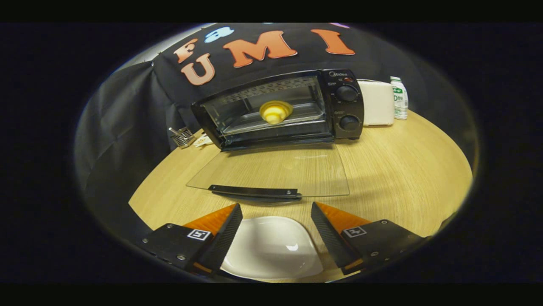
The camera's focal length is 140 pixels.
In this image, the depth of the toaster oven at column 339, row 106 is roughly 214 mm.
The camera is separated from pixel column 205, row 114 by 290 mm.
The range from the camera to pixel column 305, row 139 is 289 mm.
